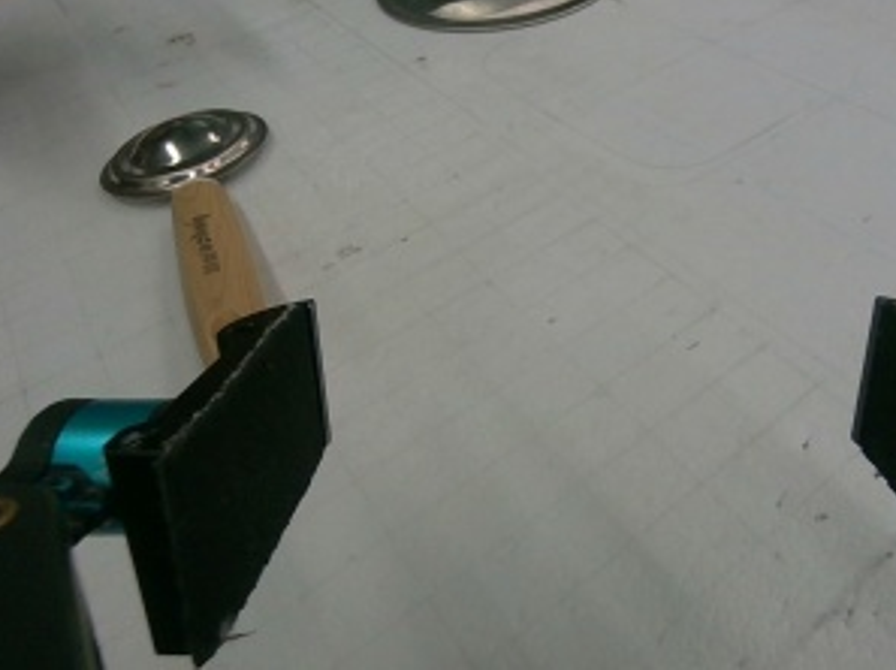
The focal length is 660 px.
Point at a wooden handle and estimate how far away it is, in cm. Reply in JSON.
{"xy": [212, 252], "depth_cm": 21.4}
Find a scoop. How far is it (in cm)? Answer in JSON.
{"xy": [191, 149], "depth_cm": 28.9}
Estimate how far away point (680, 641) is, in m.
0.145
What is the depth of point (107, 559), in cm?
17.0
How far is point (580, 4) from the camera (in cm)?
36.5
